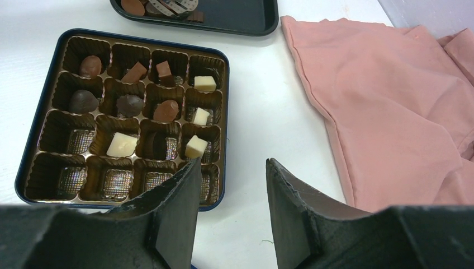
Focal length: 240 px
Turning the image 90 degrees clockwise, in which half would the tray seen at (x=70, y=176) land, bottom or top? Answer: top
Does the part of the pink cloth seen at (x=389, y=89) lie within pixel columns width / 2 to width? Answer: yes
